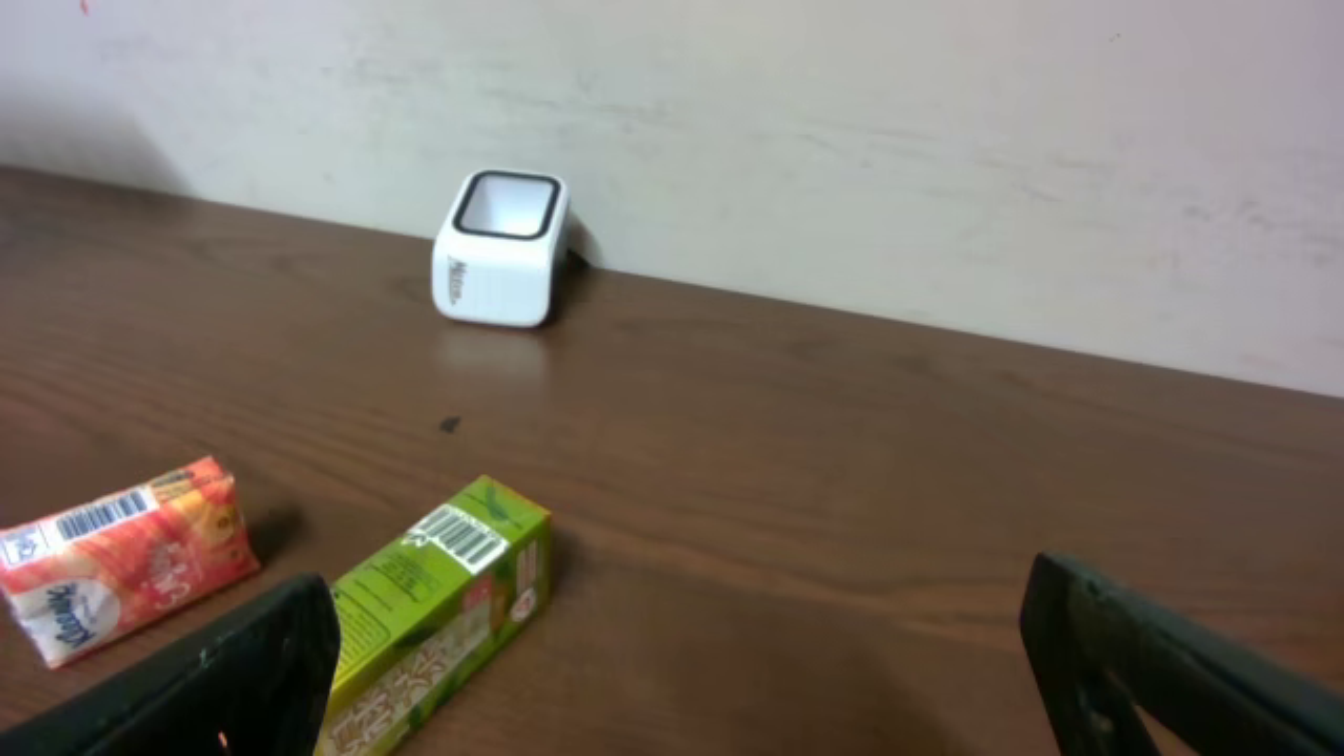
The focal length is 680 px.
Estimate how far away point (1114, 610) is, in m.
0.078
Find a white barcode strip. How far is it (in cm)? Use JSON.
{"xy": [458, 534], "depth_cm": 24.5}
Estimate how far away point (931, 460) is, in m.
0.411
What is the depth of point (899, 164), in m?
0.514
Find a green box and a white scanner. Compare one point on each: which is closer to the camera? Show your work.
Green box: pixel (442, 597), depth ~ 22.1 cm
White scanner: pixel (500, 234), depth ~ 48.6 cm
Compare the depths: 22.1 < 48.6
Closer to the camera: green box
